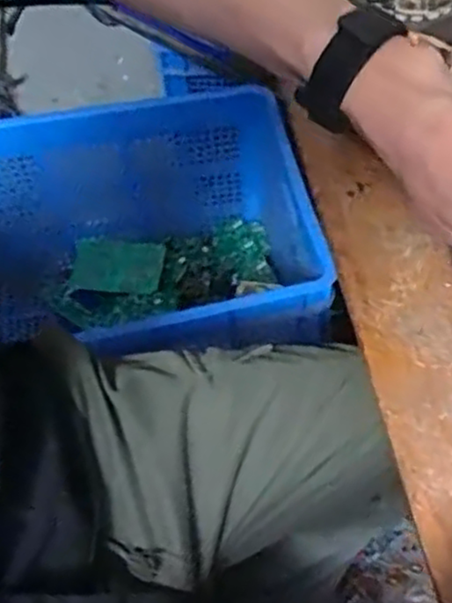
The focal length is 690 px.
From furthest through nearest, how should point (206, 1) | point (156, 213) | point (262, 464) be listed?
point (156, 213) → point (262, 464) → point (206, 1)

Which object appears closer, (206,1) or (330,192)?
(206,1)

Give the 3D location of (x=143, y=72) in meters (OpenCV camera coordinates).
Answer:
(-0.192, -0.558, 1.798)

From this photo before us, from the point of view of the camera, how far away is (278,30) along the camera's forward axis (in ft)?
1.202

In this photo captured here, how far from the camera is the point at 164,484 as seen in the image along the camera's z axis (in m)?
0.534

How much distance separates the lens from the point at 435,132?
34.2cm

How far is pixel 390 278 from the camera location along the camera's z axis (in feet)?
1.490

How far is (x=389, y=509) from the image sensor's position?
655 millimetres

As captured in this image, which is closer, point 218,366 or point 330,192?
point 330,192

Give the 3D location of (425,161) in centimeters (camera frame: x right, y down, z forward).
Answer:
(10.2, -7.1, 34.7)

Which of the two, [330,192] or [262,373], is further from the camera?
[262,373]

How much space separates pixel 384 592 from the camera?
0.998 m

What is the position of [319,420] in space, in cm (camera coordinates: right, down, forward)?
(8.1, 10.2, 58.0)

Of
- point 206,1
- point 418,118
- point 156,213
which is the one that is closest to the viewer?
point 418,118

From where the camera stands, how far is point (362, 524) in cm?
67.6

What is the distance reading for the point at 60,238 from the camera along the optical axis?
125.7cm

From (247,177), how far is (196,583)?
847mm

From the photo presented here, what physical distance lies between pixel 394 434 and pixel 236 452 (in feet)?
0.679

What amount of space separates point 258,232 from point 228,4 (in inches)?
35.95

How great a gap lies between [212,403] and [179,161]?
2.405 feet

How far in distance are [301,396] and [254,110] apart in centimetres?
68.3

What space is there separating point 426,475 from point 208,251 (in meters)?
0.941

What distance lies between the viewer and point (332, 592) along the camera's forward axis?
1.002 meters
